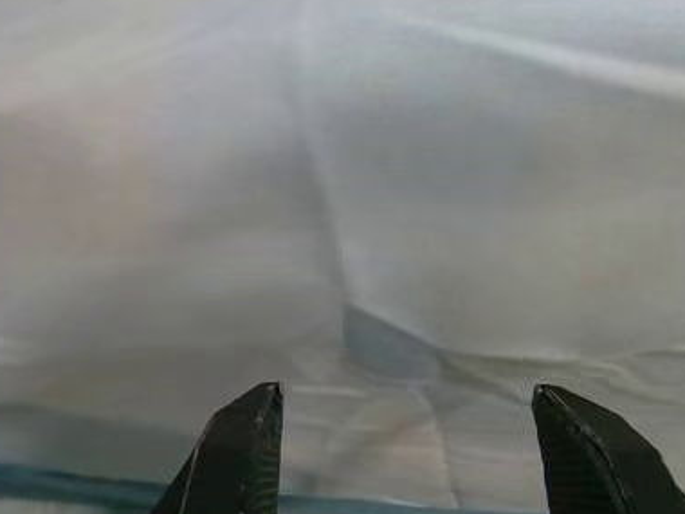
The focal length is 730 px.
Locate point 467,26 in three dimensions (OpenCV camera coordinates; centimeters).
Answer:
(1.8, -3.3, 10.8)

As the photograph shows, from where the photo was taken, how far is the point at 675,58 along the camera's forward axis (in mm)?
103

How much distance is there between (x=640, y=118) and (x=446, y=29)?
31 millimetres

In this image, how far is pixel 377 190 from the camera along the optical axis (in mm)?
128

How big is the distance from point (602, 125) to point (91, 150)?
85mm

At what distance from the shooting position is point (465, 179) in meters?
0.123

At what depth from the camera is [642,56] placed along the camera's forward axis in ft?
0.340

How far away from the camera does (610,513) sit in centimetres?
7.8

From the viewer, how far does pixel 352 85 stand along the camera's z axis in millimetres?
114

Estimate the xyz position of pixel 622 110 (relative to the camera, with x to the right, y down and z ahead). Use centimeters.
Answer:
(4.1, -2.1, 10.8)

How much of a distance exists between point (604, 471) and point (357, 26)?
0.072m

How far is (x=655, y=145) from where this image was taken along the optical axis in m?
0.112

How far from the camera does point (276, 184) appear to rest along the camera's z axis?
0.131 metres

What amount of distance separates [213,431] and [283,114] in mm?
54

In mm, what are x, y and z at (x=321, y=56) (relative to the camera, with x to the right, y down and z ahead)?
(-3, -30, 114)

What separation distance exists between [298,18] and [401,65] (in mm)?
18

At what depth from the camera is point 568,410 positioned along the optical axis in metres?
0.099

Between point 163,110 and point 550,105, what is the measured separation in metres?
0.062
